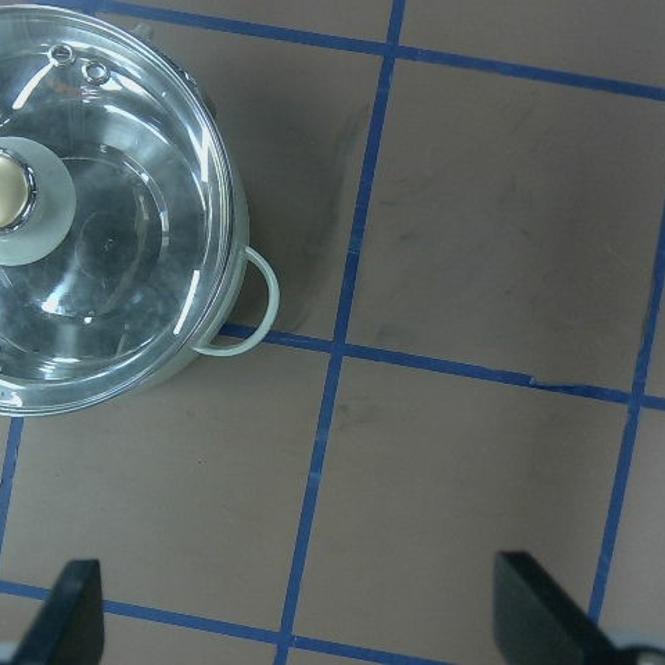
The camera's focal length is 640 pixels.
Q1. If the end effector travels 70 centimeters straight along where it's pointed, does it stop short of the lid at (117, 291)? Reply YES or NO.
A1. NO.

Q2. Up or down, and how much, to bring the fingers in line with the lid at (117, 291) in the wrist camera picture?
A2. Up by 6.0 centimeters.

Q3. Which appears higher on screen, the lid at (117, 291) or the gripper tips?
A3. The lid at (117, 291).

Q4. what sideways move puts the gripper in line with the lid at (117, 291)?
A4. Left by 10.3 centimeters.

